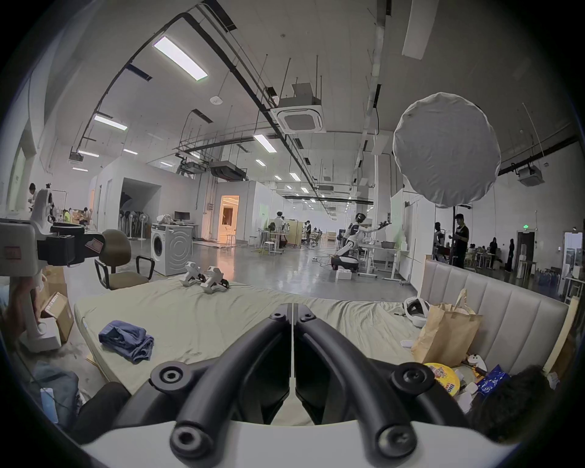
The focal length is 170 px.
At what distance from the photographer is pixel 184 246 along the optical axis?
262.3cm

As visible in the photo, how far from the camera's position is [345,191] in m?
7.668

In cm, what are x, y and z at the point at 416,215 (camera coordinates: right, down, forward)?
(264.0, -40.2, 307.0)

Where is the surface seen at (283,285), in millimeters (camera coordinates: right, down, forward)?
(-165, 894, 2979)

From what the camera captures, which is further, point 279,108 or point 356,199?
point 356,199

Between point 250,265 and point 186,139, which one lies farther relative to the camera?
point 186,139

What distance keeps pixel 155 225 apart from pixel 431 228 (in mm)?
4624

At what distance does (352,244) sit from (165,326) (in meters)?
4.385

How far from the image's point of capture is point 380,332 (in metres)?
0.724

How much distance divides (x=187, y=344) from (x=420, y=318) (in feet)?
3.743

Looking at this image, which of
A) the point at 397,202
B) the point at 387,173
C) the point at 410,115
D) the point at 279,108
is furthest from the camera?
the point at 387,173

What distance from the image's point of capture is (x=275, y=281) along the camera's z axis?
3190 millimetres

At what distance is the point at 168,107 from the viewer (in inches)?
172.12

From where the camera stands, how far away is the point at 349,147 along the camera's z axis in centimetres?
703.2

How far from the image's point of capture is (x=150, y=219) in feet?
18.491

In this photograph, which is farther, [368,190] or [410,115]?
[368,190]

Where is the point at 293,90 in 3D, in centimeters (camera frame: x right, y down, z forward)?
(4.0, -442.3, 411.2)

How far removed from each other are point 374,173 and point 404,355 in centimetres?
683.5

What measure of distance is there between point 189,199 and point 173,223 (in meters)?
5.415

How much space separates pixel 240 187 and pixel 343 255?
562.7cm

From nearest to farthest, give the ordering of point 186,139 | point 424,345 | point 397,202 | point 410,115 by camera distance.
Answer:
point 424,345, point 410,115, point 397,202, point 186,139

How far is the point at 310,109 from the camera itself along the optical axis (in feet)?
9.176

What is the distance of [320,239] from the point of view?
7.483 meters
